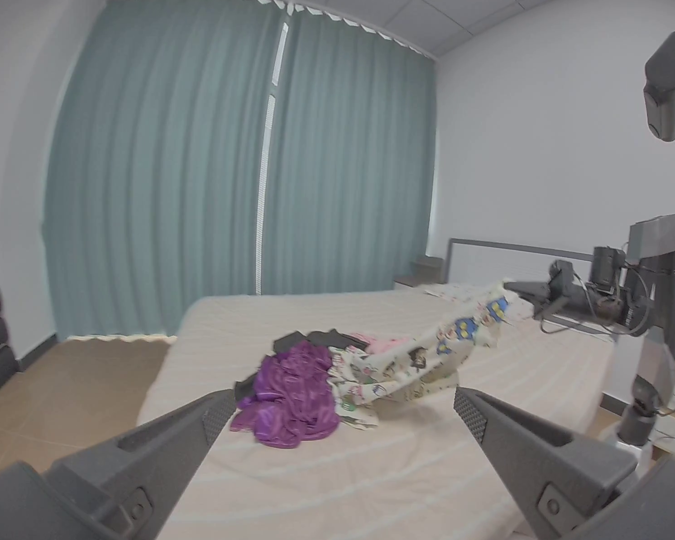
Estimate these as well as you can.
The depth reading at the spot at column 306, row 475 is 0.33m.
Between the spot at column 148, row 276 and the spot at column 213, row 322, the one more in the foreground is the spot at column 213, row 322.
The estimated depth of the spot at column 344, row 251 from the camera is 1.94m.
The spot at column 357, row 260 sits 2.00m from the camera.
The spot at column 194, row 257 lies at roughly 1.49m from the camera.
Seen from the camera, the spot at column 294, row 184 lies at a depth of 1.68m.
